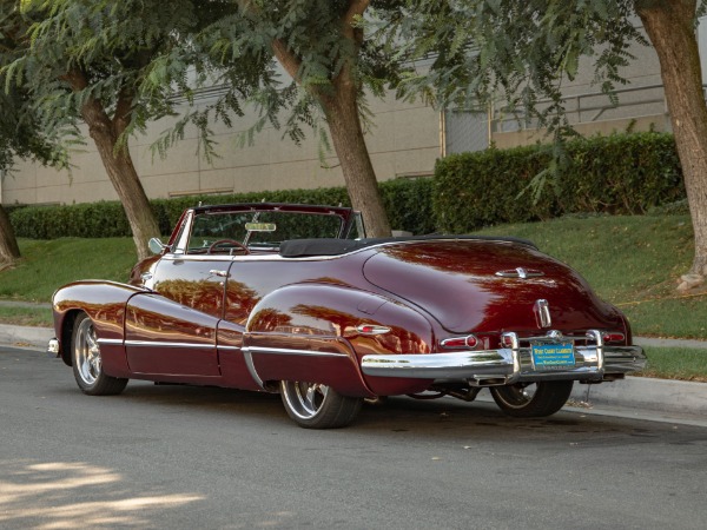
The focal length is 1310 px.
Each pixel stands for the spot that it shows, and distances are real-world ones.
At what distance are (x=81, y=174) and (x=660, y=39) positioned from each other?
86.0 feet

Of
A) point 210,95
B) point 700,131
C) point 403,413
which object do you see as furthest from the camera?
point 210,95

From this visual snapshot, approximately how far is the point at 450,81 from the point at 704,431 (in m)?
6.36

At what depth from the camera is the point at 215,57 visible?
16.8 meters

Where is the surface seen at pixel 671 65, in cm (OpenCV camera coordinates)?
(363, -228, 1494)

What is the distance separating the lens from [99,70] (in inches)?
961

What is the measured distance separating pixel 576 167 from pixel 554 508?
1476cm

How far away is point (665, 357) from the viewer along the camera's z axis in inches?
439

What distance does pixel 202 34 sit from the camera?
16.6 m

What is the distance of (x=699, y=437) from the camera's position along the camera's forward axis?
833cm

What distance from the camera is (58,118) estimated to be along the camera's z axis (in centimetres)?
1861

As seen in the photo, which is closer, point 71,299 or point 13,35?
point 71,299

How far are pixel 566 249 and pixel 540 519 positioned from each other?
12.9 m

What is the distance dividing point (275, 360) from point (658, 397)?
3.08 m

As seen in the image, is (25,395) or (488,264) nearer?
(488,264)

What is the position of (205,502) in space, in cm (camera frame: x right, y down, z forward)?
(-71, 115, 631)

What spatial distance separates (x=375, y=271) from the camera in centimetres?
848

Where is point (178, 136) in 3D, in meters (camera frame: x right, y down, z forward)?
(-2.29, -1.69, 17.09)

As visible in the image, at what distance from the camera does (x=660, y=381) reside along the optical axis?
996 cm

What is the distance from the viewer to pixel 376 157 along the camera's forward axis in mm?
28359

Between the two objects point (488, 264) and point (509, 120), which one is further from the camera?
point (509, 120)

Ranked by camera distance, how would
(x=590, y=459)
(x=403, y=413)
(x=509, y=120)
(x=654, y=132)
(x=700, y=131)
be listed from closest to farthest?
1. (x=590, y=459)
2. (x=403, y=413)
3. (x=700, y=131)
4. (x=654, y=132)
5. (x=509, y=120)

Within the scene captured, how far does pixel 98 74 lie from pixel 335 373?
17.7 m
